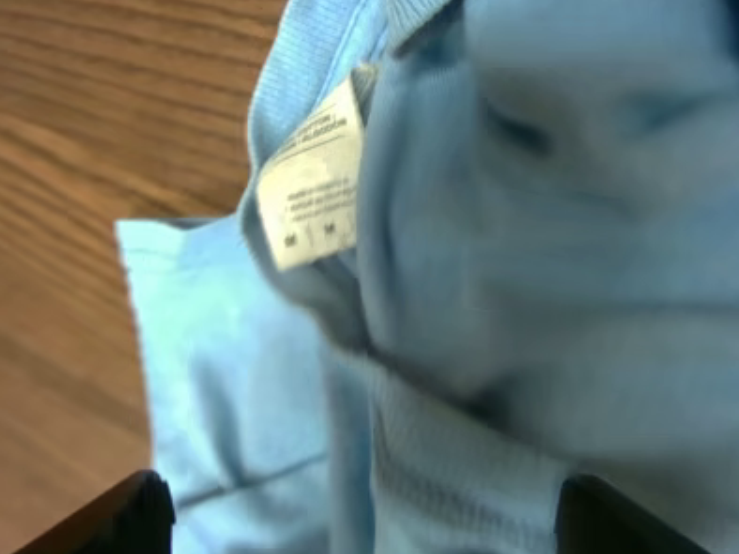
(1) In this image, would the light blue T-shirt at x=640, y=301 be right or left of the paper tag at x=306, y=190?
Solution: right
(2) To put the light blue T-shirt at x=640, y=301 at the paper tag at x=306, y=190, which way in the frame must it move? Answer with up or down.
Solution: up
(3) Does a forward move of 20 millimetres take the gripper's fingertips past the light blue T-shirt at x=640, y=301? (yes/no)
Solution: No
